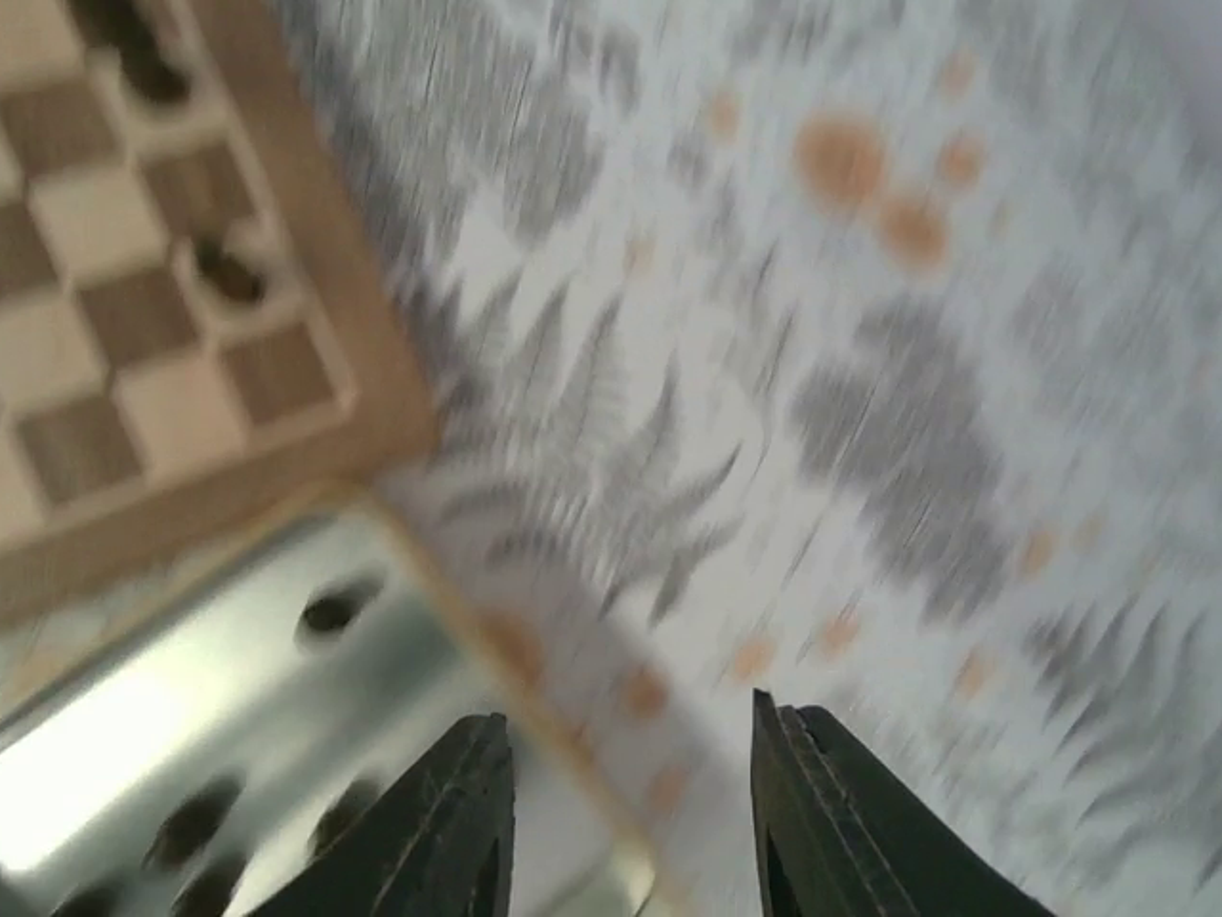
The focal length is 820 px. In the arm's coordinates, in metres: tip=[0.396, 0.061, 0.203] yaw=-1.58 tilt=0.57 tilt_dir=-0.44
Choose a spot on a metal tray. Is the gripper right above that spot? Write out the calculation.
Metal tray: at (203, 749)
Going straight down, the gripper lands at: (510, 603)
Offset right in the picture ≈ -0.099 m
Offset up in the picture ≈ -0.045 m
Picture right, in the arm's axes = (cos(yaw), sin(yaw)) = (cos(-1.58), sin(-1.58)) = (-0.009, -1.000)
Picture up, in the arm's axes = (-sin(yaw), cos(yaw)) = (1.000, -0.009)
Move = offset right × picture right + offset up × picture up = -0.099 × (-0.009, -1.000) + (-0.045) × (1.000, -0.009) = (-0.044, 0.099) m
New position = tip + move = (0.396, 0.061) + (-0.044, 0.099) = (0.352, 0.160) m
Length of the move = √((-0.044)² + 0.099²) = 0.108 m
Lined up (within 0.02 m)? 0.108 ≥ 0.02, so no
